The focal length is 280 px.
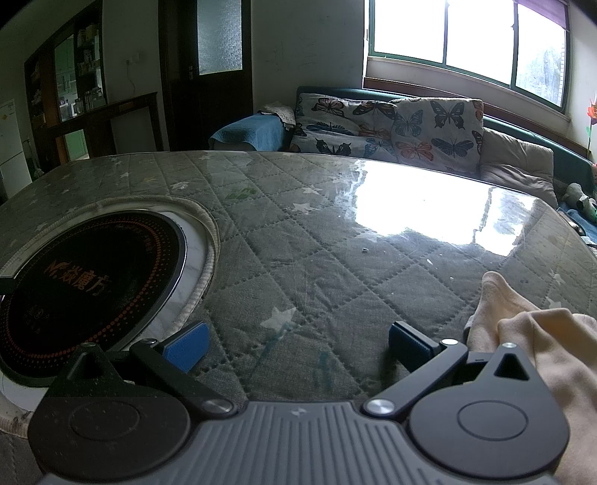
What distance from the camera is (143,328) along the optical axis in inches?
6.49

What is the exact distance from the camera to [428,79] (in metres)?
1.80

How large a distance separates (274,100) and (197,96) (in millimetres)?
885

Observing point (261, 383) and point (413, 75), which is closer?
point (261, 383)

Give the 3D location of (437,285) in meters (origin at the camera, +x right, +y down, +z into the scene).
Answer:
(0.104, 0.019, 0.191)

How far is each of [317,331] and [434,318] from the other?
7.9cm

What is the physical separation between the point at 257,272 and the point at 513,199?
400mm

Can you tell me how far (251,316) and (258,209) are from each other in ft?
0.46

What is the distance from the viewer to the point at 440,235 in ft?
0.81

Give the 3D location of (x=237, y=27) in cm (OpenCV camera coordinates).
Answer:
(-55.4, -214.2, 185.3)

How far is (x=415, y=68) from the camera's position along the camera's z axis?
1.78 metres

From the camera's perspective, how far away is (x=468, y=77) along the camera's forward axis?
1658 mm

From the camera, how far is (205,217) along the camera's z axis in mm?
270

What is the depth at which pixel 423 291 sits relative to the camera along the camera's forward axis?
18.7cm

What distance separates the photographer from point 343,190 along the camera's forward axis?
317mm

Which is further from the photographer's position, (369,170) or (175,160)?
(175,160)

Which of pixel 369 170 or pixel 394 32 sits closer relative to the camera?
pixel 369 170

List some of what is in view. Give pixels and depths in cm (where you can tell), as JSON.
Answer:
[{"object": "quilted desk", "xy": [317, 238], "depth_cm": 23.8}, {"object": "cream garment", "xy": [537, 335]}]
